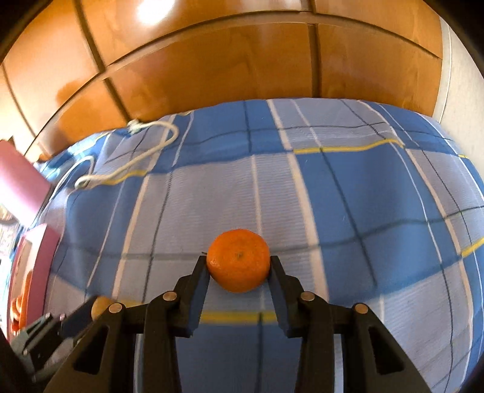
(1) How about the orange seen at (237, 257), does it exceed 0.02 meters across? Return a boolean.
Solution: True
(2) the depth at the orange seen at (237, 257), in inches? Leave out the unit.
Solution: 4.0
